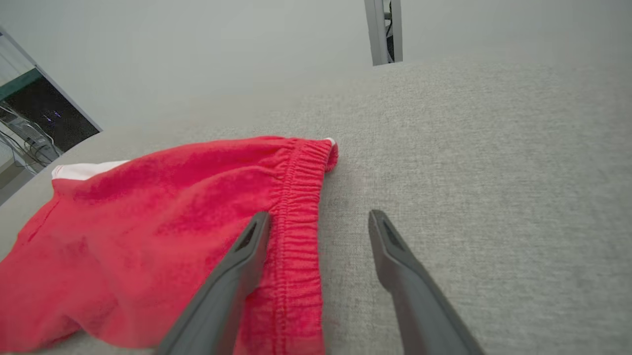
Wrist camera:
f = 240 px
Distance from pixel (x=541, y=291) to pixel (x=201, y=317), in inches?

About 4.7 inches apart.

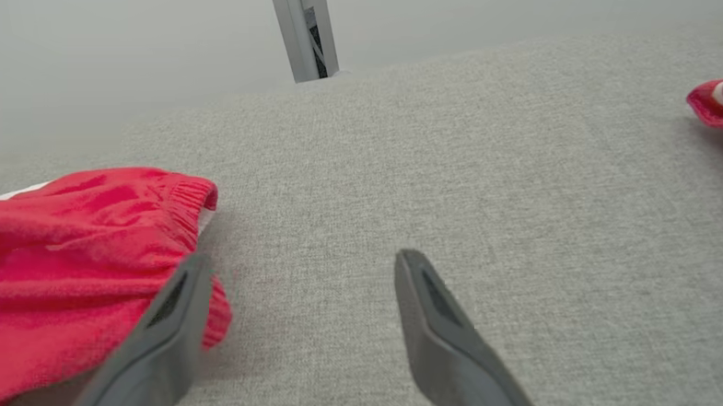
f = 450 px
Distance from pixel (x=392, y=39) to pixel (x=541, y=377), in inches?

About 21.5 inches apart.

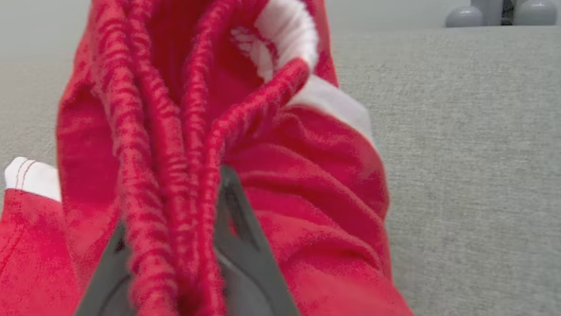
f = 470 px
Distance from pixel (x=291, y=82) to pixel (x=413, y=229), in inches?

About 4.8 inches apart.

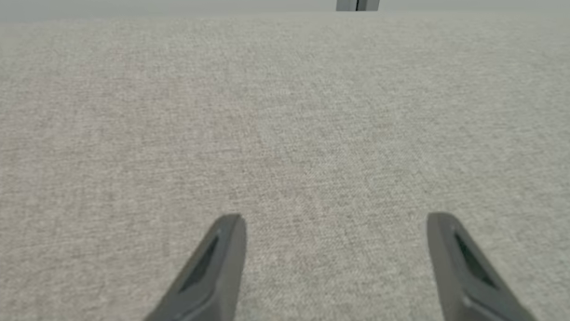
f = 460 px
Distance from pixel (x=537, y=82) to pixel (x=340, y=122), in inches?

About 5.1 inches apart.

